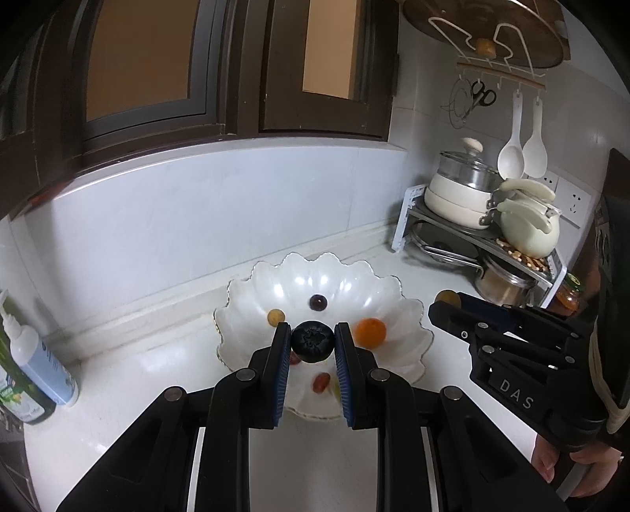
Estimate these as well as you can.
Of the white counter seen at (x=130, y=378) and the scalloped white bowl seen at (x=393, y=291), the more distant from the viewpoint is the scalloped white bowl.
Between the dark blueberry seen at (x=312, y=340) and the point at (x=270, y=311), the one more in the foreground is the dark blueberry seen at (x=312, y=340).
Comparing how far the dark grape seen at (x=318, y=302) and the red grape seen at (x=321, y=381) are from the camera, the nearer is the red grape.
